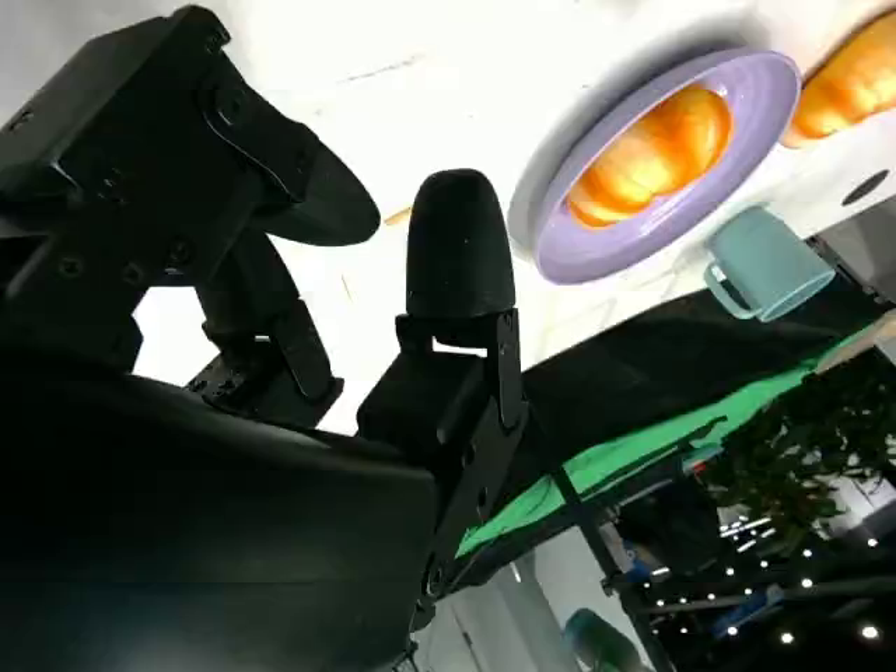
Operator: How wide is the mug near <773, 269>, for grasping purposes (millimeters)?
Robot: about 111 mm
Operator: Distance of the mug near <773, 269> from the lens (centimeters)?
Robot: about 52.2 cm
